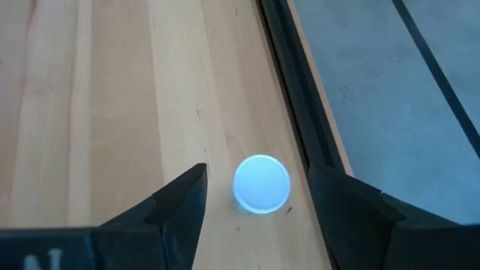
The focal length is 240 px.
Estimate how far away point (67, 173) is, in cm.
16.1
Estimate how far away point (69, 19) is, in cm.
20.4
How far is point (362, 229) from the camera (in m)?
0.072
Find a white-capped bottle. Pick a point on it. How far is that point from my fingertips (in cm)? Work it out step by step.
Where the fingertips would meet: pixel (263, 175), depth: about 10.9 cm
White-capped bottle: pixel (261, 184), depth: about 11.0 cm
Forward = object depth - fingertip depth = 11.0 - 10.9 = 0.1 cm
Right of the fingertips: about -0.1 cm
Down from the fingertips: about 0.4 cm
Total distance = sqrt(forward^2 + right^2 + down^2) = sqrt(0.1^2 + (-0.1)^2 + 0.4^2) = 0.4 cm
